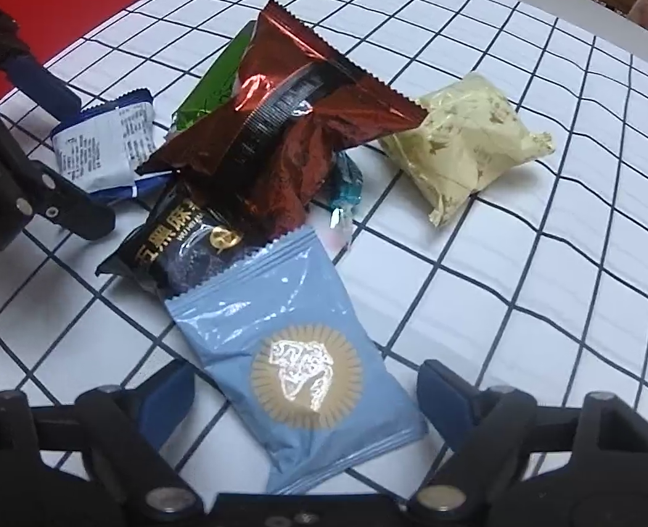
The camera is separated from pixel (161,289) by 156 mm.
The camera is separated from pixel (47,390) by 157 mm.
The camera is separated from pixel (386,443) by 148 mm.
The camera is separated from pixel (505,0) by 341 mm.
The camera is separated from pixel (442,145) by 187 mm.
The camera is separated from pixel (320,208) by 207 mm.
